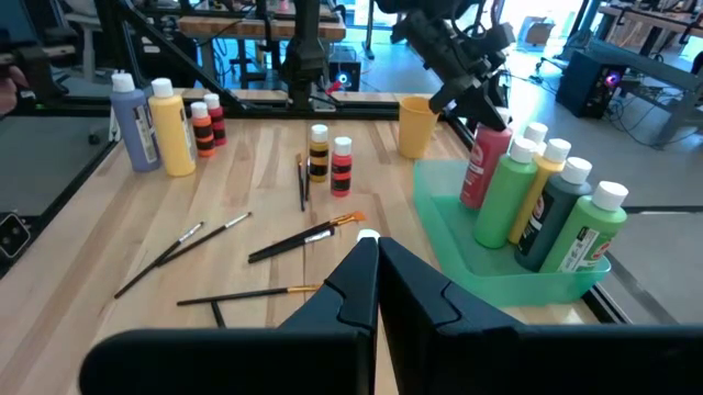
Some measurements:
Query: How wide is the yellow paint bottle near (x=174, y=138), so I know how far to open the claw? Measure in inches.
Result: roughly 2.0 inches
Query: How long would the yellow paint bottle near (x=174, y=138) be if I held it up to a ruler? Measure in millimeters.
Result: I'd put the yellow paint bottle near (x=174, y=138) at 164 millimeters.
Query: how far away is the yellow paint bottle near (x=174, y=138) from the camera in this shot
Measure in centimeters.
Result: The yellow paint bottle near (x=174, y=138) sits about 57.6 centimeters away.
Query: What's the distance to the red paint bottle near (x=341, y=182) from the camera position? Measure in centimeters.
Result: Depth: 58.2 centimeters.
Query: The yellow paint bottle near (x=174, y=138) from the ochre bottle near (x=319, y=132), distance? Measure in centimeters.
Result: About 23.7 centimeters.
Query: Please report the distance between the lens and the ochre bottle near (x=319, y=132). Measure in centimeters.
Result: Approximately 58.3 centimeters.
